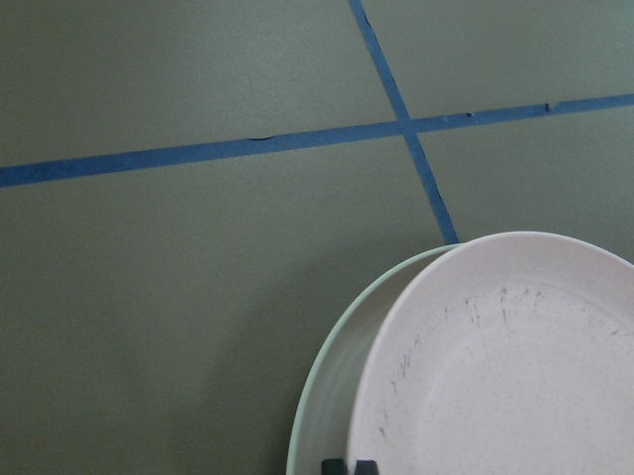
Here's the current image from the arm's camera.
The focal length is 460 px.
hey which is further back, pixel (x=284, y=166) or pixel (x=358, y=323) Pixel (x=284, y=166).
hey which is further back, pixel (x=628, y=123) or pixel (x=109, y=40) Pixel (x=628, y=123).
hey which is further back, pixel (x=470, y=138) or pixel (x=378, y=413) Pixel (x=470, y=138).
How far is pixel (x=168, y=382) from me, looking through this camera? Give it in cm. 20.7 cm.
